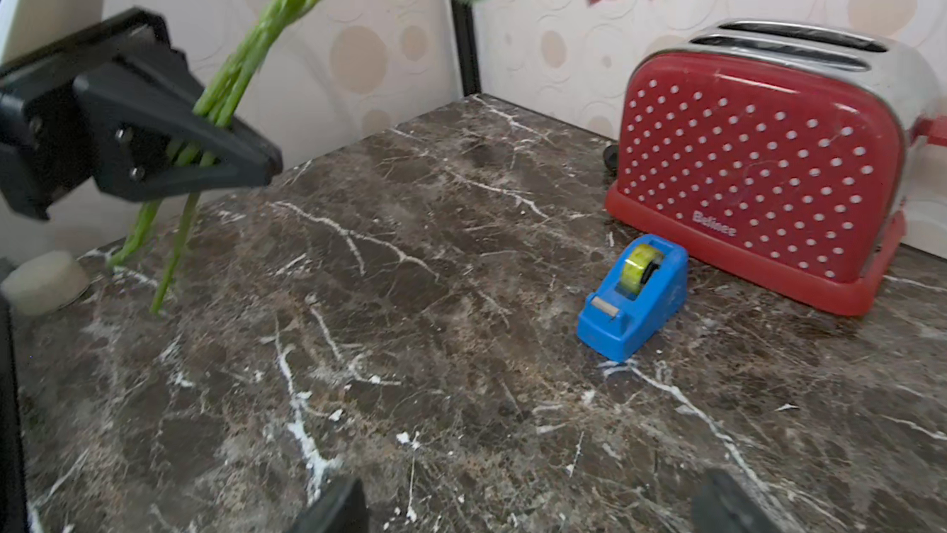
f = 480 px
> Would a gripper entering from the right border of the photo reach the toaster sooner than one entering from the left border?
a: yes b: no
a
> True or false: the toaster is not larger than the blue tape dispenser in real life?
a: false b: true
a
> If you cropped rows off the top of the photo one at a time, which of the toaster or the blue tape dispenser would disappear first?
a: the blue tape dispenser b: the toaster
b
